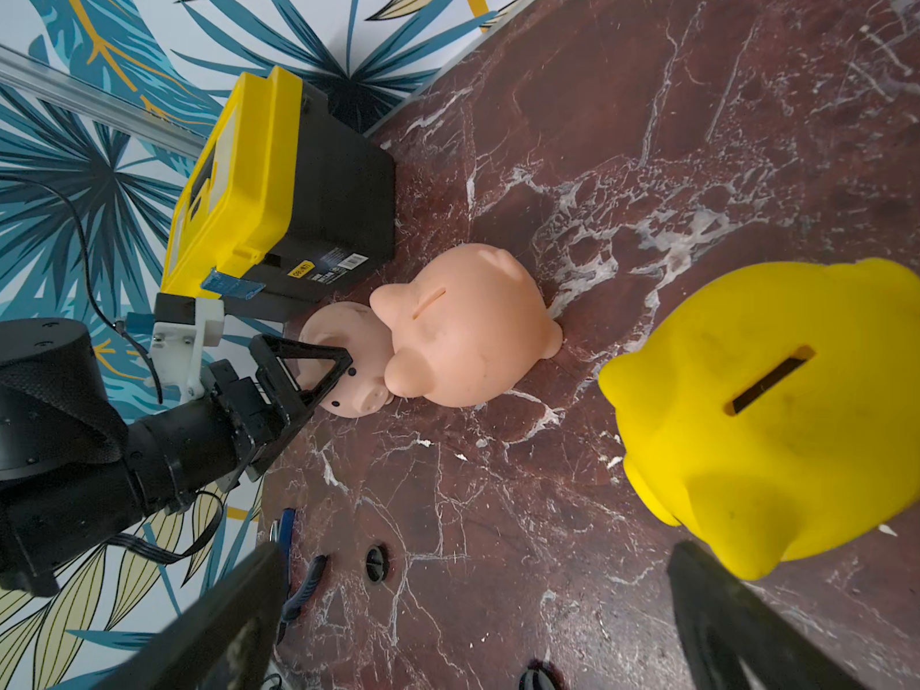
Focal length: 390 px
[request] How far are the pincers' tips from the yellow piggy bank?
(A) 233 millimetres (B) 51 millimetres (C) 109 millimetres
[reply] (C)
